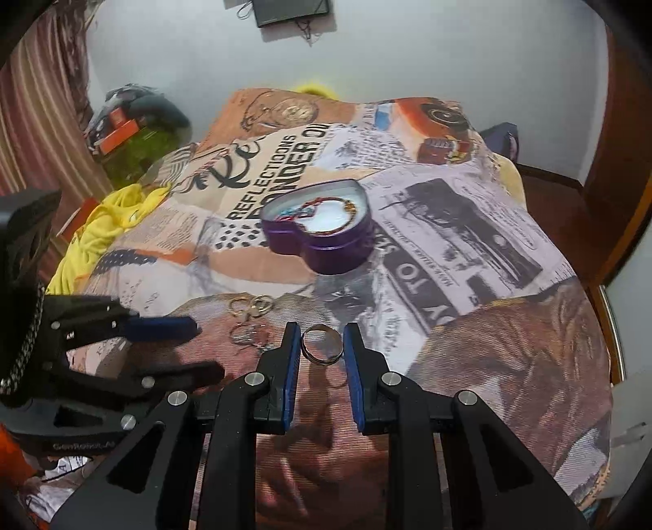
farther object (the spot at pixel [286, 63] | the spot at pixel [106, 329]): The spot at pixel [286, 63]
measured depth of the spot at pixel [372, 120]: 61 centimeters
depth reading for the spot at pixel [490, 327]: 13 centimeters
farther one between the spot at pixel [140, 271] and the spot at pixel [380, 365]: The spot at pixel [140, 271]
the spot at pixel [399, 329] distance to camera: 15 centimeters
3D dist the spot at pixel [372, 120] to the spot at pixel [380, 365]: 71 centimeters
